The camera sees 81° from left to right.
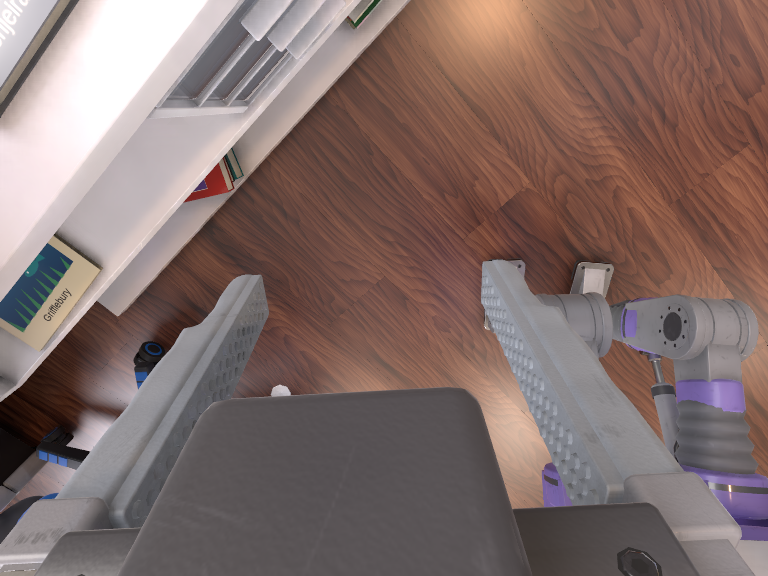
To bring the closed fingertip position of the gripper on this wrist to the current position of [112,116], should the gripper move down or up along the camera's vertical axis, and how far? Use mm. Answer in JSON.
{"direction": "up", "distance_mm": 106}

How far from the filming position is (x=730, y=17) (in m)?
0.851

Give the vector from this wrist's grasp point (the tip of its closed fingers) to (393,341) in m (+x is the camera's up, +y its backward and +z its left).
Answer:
(-0.134, -0.955, -0.028)

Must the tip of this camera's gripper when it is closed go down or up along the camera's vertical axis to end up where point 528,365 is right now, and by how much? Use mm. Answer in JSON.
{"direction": "down", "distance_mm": 20}

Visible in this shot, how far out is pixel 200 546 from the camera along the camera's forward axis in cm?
3.4

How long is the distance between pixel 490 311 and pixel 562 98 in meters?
0.910

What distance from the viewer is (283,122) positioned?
890mm

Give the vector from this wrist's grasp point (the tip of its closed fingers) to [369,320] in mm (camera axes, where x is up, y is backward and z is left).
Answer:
(-80, -933, 32)

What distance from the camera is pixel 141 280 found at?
1.021 m

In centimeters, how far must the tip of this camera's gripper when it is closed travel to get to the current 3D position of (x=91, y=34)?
23.9

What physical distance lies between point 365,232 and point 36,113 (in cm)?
76.0

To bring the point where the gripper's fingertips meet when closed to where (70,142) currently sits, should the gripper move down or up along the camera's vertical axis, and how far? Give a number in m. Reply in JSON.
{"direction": "up", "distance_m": 0.092}

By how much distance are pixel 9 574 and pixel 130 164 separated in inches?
25.44

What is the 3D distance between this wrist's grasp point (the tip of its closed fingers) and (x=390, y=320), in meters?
0.936

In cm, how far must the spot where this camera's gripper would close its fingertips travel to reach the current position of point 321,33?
49.1

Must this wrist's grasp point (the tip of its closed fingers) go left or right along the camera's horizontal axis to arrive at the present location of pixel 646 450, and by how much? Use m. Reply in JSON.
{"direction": "right", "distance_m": 0.051}

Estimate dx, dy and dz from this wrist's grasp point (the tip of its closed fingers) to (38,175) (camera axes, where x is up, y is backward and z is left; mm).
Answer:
(73, -122, 220)

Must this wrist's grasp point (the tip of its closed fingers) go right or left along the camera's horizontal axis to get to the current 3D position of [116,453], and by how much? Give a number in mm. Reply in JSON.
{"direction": "left", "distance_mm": 48}

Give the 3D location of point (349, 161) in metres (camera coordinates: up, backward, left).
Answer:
(0.270, -0.957, 0.074)

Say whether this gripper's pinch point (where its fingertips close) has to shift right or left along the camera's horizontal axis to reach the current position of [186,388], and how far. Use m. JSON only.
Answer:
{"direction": "left", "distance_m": 0.043}
